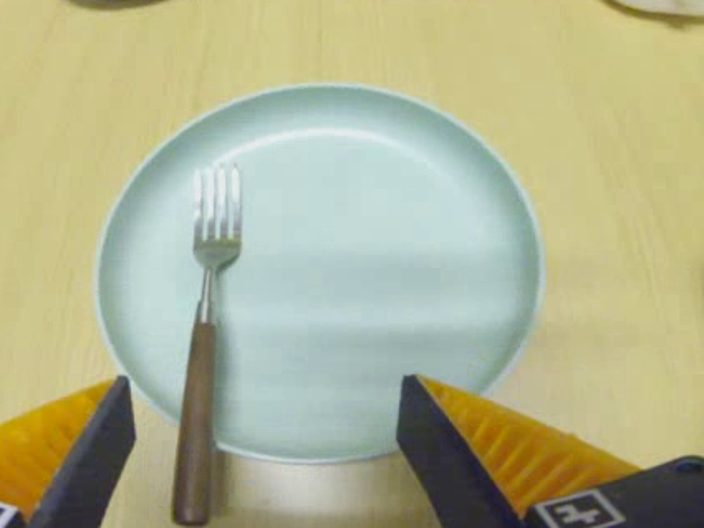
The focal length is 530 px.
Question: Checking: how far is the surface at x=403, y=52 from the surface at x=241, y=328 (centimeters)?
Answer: 23 centimetres

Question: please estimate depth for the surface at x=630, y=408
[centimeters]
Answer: 22 centimetres

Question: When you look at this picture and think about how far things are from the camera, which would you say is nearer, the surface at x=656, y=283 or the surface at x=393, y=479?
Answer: the surface at x=393, y=479

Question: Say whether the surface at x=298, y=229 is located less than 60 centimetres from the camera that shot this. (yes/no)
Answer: yes

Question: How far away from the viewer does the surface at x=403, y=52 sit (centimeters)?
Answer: 33 centimetres

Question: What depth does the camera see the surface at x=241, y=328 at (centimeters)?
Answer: 25 centimetres

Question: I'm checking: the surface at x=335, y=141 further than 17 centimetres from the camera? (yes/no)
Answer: yes

